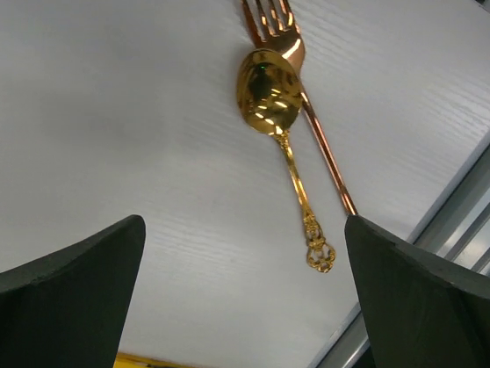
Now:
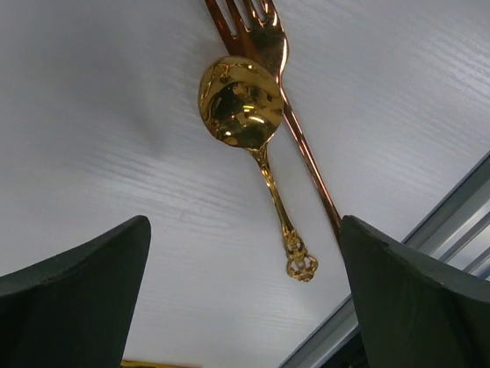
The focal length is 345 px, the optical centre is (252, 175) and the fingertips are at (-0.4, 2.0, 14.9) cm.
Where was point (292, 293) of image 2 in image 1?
[312, 286]
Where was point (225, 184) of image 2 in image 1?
[251, 170]
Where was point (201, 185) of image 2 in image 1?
[229, 171]
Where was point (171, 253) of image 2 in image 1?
[199, 242]
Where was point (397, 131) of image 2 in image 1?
[398, 119]
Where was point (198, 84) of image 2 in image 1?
[235, 77]
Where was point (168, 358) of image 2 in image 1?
[194, 360]
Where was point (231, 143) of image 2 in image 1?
[260, 126]
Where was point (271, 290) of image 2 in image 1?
[292, 282]
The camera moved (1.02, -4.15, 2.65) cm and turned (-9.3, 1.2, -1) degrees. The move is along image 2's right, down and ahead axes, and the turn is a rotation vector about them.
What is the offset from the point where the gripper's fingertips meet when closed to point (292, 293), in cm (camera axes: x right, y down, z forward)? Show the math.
Match in image 1: (312, 286)
Lens distortion: small
Without the rotation = (312, 286) rotated by (9.3, -1.2, 1) degrees = (301, 227)
Disparity in y = 227 - 293 = -66 px
Pixels from centre = 227 - 175 = 52 px
Depth = (focal length * move down - pixels from centre * move ahead) / disparity = (345 * (-4.15) - 52 * 2.65) / (-66) = (-1431.75 - 137.8) / (-66) = -1569.55 / (-66) = 23.8 cm
Right of the camera = (x - centre x) * depth / focal length = (292 - 252) * 23.8 / 345 = 2.8 cm
Down from the camera = (y - centre y) * depth / focal length = (293 - 175) * 23.8 / 345 = 8.1 cm
Offset = (right, down, depth) - fingertips = (2.8, 8.1, 23.8) - (-0.4, 2.0, 14.9) = (3.2, 6.1, 8.9) cm
Would closing now pinch that exact spot? no
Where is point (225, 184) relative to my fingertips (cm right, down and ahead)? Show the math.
Match in image 1: (251, 170)
Lens distortion: small
Without the rotation = (251, 170) rotated by (9.3, -1.2, 1) degrees = (244, 113)
Disparity in y = 113 - 184 = -71 px
Pixels from centre = 113 - 175 = -62 px
Depth = (focal length * move down - pixels from centre * move ahead) / disparity = (345 * (-4.15) - (-62) * 2.65) / (-71) = (-1431.75 - (-164.3)) / (-71) = -1267.45 / (-71) = 17.9 cm
Right of the camera = (x - centre x) * depth / focal length = (225 - 252) * 17.9 / 345 = -1.4 cm
Down from the camera = (y - centre y) * depth / focal length = (184 - 175) * 17.9 / 345 = 0.5 cm
Offset = (right, down, depth) - fingertips = (-1.4, 0.5, 17.9) - (-0.4, 2.0, 14.9) = (-1.0, -1.5, 3.0) cm
Would closing now pinch that exact spot? no
